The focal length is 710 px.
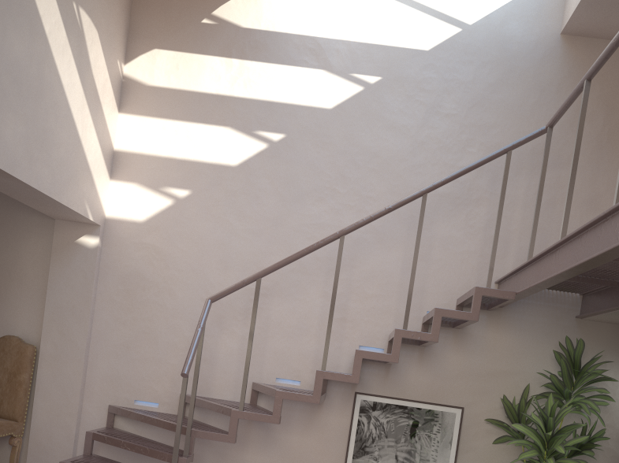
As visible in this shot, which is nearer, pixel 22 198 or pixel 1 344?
pixel 22 198

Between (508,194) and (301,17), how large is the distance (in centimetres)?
223

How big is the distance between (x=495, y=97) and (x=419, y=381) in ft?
7.82

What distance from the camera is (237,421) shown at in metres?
4.94

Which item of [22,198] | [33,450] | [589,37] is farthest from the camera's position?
[589,37]

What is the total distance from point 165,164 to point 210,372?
1.77 meters

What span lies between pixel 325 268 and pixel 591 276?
2.09 metres

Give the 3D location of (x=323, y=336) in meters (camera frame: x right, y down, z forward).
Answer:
(0.12, 0.86, 5.93)

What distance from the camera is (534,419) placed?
16.1ft

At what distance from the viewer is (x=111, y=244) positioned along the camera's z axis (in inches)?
244

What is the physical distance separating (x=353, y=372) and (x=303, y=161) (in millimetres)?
2011

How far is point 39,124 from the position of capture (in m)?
4.97

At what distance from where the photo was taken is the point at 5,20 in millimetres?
4521

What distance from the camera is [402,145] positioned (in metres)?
6.19

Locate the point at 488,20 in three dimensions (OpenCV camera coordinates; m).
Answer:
(1.45, -1.65, 6.33)

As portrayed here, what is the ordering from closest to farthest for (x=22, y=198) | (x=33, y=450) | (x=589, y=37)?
(x=22, y=198) < (x=33, y=450) < (x=589, y=37)

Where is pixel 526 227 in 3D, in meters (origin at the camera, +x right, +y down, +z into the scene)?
(1.77, -0.02, 5.99)

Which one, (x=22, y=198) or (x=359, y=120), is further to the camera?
(x=359, y=120)

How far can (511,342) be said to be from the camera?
582 centimetres

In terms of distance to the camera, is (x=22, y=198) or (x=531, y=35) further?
(x=531, y=35)

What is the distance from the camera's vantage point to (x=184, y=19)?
650 centimetres

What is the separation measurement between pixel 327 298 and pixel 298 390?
84 cm

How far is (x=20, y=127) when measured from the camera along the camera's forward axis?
4.73 m
